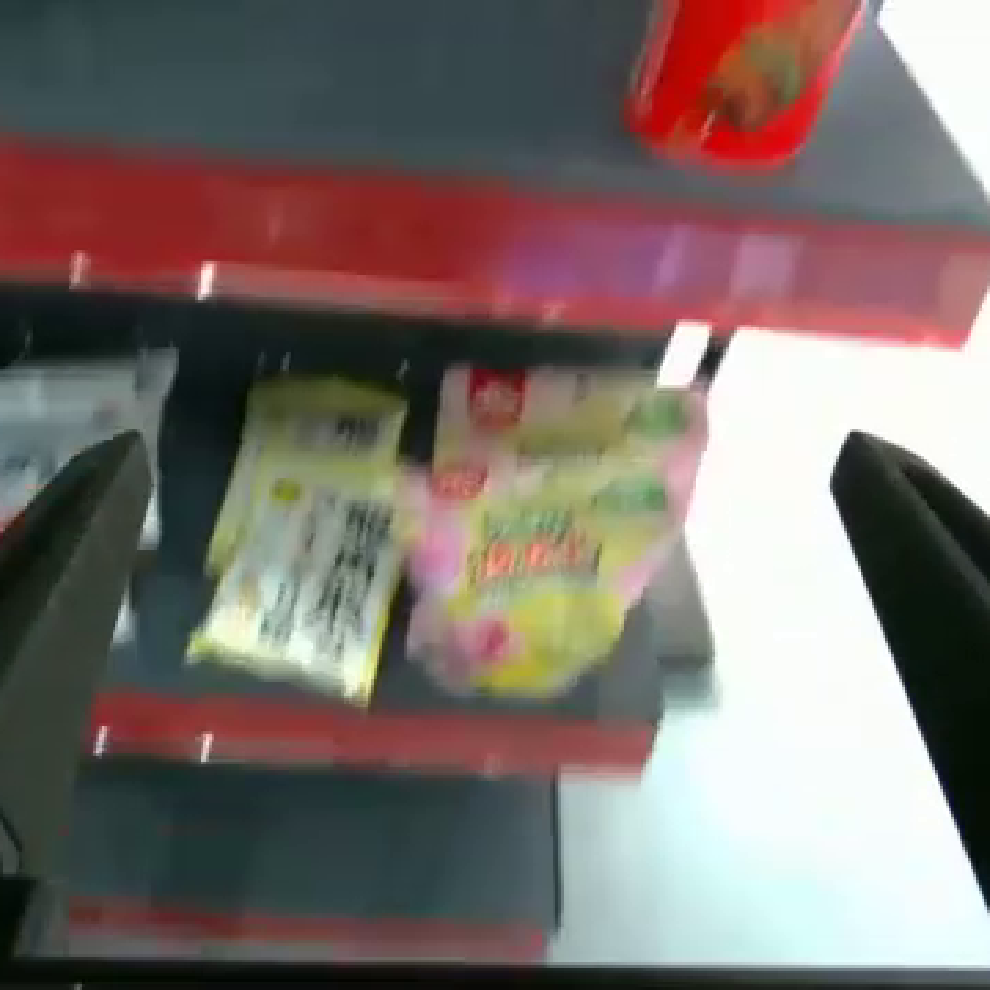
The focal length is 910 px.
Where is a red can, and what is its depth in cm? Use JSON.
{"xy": [741, 56], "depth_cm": 27.6}
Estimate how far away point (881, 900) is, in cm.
107.9
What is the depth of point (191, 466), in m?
0.735
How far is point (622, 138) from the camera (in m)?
0.311
